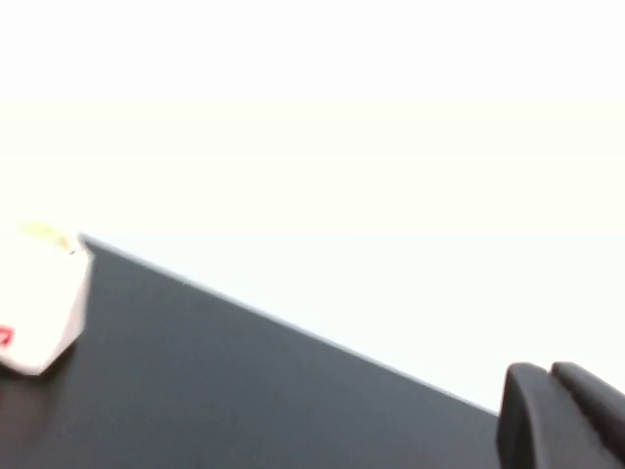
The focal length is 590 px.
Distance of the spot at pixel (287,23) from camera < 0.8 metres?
Yes

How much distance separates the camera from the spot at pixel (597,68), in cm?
It's about 54.4 centimetres away.

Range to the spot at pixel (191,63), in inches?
Depth: 24.0 inches.

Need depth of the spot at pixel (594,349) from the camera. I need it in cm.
The depth is 61.6 centimetres.

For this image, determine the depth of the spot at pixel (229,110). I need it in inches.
I'd estimate 24.2 inches.

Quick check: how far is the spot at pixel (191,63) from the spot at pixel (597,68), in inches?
It's about 15.4 inches.

